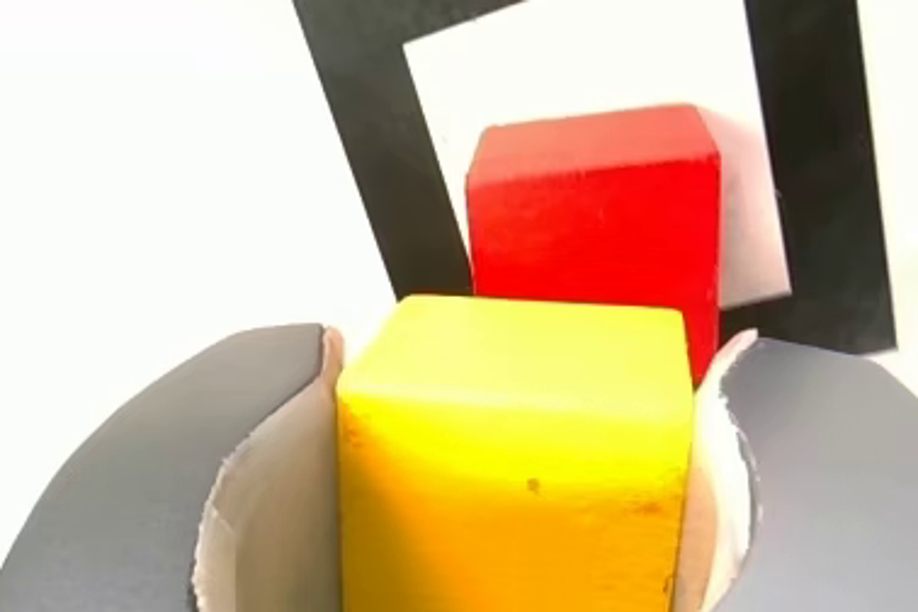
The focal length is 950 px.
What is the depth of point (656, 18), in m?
0.17
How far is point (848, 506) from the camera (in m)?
0.07
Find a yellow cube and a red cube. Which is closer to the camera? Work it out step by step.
Yellow cube: at (518, 486), depth: about 10.2 cm
Red cube: at (596, 222), depth: about 15.3 cm
Compare the depths: 10.2 < 15.3
Closer: yellow cube
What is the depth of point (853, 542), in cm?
7.1
